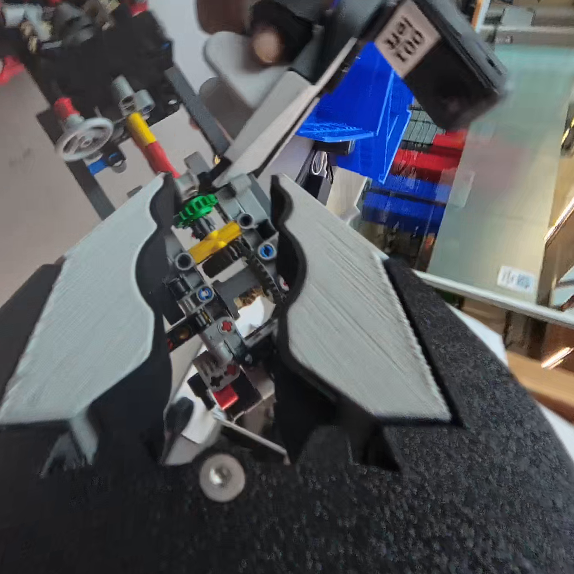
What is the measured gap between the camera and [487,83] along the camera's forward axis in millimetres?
221

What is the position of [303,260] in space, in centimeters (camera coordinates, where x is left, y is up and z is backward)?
(-0.3, 0.8, -9.6)

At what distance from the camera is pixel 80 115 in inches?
5.61

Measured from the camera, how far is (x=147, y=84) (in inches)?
6.06

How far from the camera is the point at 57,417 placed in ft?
0.203

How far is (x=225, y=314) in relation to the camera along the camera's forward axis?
0.526 feet

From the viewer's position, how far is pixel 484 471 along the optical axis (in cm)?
6.7

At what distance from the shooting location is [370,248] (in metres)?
0.103

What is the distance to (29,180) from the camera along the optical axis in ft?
0.714

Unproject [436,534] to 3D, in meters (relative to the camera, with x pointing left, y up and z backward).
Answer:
(-0.016, -0.027, -0.056)

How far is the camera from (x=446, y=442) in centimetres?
6.9
